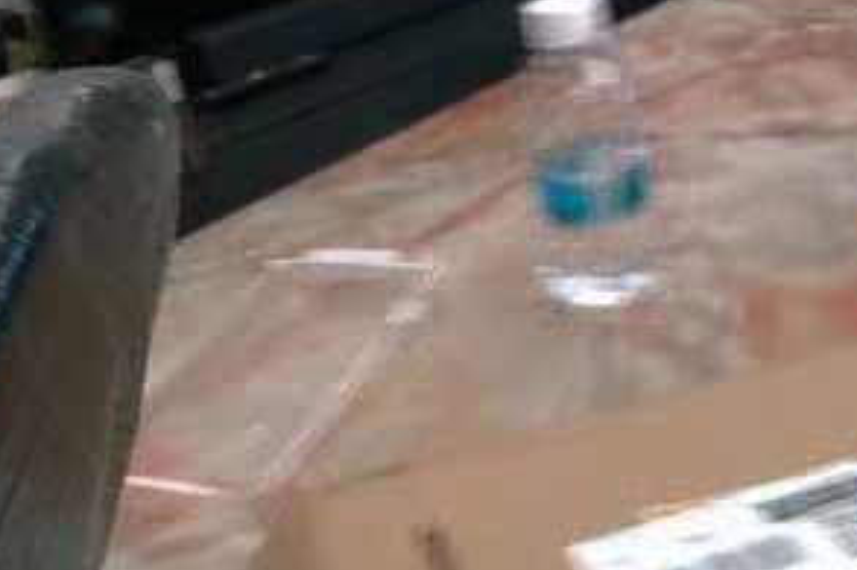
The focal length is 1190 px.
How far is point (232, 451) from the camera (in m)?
0.468
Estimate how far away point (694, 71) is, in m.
0.813
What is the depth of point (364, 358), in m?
0.519
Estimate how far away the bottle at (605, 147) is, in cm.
51.1
